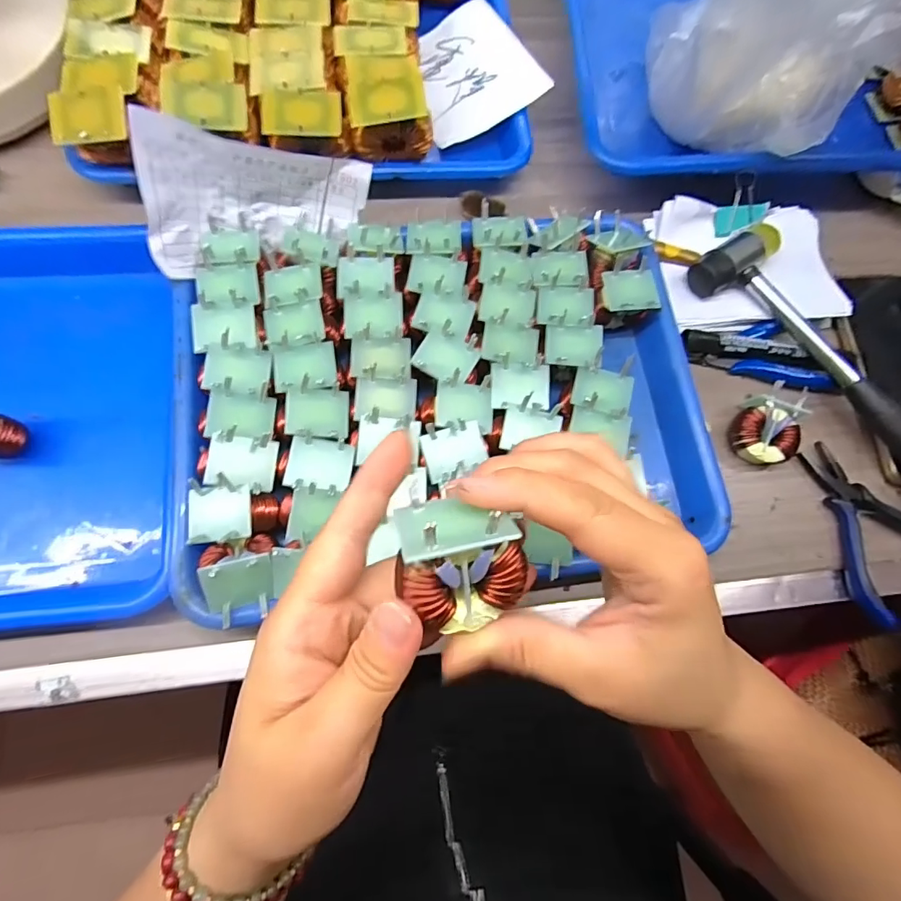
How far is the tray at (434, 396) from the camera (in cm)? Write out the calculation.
Edge pixels: (173, 463), (720, 466)
Actual size ≈ 34.2 cm
Apparent size = √((720 − 173)² + (466 − 463)²) = 547 px
Focal length ≈ 490 px
Distance from the camera = focal length × actual size / apparent size = 490 × 34.2 / 547 = 30.6 cm
